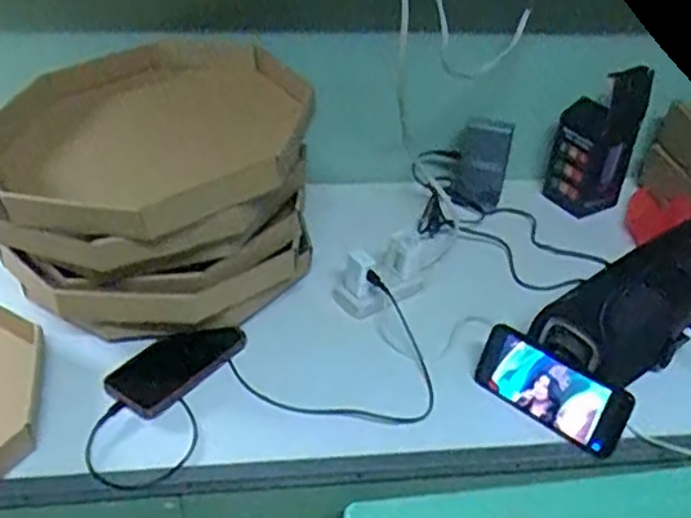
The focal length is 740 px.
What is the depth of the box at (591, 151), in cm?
108.1
